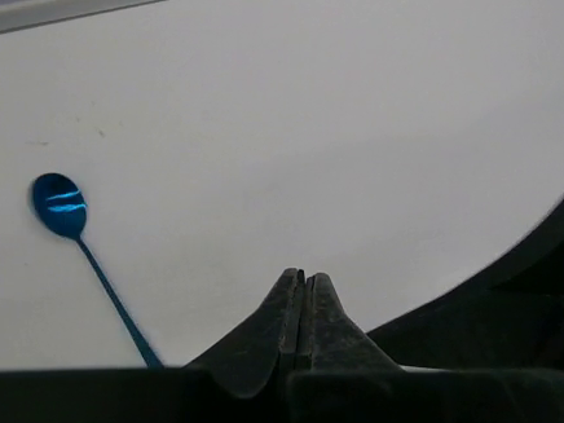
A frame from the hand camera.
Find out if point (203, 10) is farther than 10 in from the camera yes
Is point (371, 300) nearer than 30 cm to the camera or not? no
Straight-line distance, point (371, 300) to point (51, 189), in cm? 28.5 cm
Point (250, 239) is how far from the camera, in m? 0.427 m
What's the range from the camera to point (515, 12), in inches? 19.6 in
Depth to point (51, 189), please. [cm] 44.6 cm
